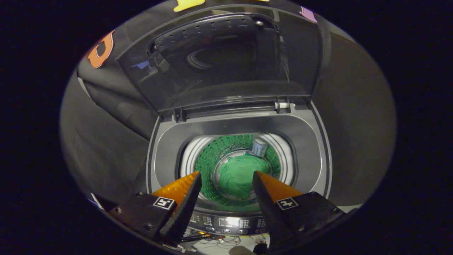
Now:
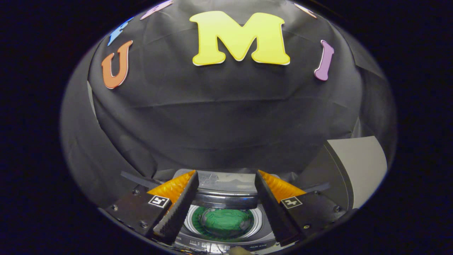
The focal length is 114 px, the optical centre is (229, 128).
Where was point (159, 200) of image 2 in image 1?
on the gripper
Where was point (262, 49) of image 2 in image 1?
out of view
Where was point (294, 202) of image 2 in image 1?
on the gripper
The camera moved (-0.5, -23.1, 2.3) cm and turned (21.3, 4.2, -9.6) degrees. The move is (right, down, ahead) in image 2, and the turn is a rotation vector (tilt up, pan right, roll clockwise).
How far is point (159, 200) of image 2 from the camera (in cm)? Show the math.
Match in image 1: it moves with the camera, so can't triangulate
Estimated depth ≈ 6.0 cm
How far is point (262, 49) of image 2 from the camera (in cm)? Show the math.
Match in image 1: out of view, so can't triangulate
Estimated depth ≈ 23.0 cm
